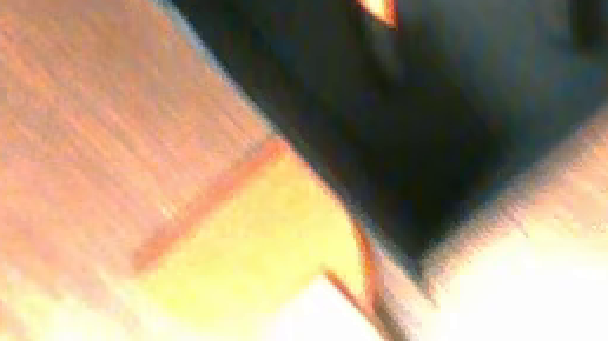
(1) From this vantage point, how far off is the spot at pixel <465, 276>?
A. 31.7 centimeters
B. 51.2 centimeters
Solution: A
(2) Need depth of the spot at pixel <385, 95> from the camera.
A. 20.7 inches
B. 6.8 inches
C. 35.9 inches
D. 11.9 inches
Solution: D
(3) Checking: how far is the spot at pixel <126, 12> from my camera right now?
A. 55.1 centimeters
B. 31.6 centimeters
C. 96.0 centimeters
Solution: B
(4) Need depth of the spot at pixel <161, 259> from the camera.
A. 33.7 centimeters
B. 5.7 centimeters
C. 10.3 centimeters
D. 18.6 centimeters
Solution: A
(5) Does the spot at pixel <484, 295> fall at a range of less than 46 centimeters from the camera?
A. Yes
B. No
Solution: A
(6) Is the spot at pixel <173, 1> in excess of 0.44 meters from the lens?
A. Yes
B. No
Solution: B
